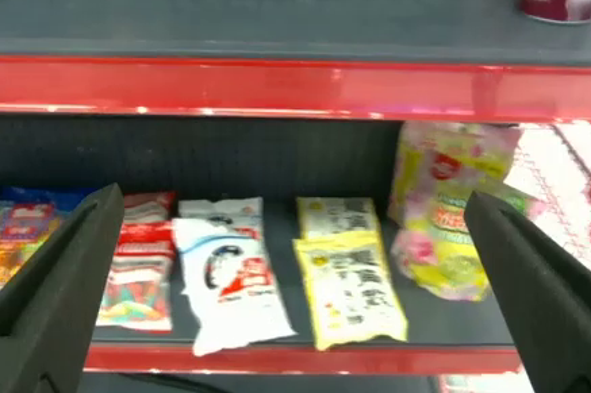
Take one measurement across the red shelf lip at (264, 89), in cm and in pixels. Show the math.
Physical span ≈ 3.5 cm
Opposite edges: (264, 117), (265, 60)
Apparent span = √((265 − 264)² + (117 − 60)²) = 57 px
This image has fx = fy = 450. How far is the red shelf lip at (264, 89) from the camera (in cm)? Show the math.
Distance = focal length × physical span ÷ apparent span = 450 × 3.5 ÷ 57 = 27.6 cm
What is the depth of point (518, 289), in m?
0.102
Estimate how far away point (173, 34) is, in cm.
30.1
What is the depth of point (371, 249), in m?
0.611
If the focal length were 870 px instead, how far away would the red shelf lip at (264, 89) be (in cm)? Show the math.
Distance = focal length × physical span ÷ apparent span = 870 × 3.5 ÷ 57 = 53.4 cm
